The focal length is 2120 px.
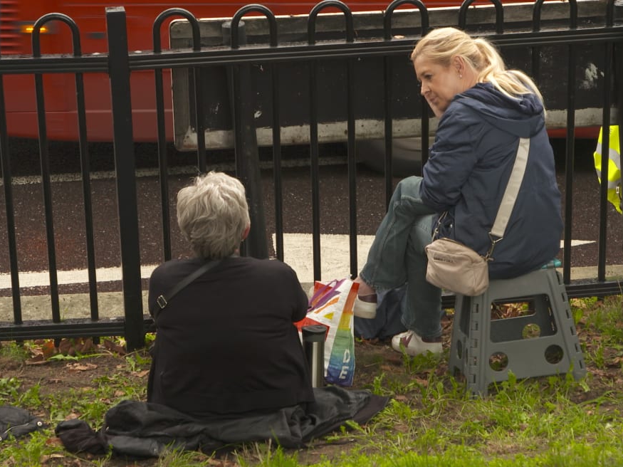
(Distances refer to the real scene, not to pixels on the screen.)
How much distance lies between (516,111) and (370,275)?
4.18 feet

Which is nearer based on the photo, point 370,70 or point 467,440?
point 467,440

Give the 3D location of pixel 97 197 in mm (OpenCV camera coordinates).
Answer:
(-1647, -276, 16316)

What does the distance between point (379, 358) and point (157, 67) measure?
158 cm

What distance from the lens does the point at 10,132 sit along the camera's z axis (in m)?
16.9

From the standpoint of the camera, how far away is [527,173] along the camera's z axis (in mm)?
8116

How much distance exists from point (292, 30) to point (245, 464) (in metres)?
2.82

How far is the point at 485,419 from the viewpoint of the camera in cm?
783

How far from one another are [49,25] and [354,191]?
22.1 feet

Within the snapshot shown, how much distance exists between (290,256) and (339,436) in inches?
212

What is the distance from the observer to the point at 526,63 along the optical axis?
9.90 m

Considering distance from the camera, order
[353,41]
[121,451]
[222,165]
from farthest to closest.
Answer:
[222,165], [353,41], [121,451]

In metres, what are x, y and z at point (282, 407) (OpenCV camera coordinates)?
(-0.11, 0.63, 7.72)

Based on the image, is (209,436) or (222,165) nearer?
(209,436)

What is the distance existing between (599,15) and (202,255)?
3.15 m

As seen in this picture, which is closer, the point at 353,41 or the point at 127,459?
the point at 127,459

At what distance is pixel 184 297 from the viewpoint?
301 inches

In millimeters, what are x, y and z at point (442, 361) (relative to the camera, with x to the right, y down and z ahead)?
(566, 552, 9158)

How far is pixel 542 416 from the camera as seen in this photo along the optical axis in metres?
7.71

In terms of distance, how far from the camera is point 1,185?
55.5 ft

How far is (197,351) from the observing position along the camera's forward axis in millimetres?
7524

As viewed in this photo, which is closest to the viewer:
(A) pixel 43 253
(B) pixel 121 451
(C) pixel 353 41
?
(B) pixel 121 451

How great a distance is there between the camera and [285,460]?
710cm
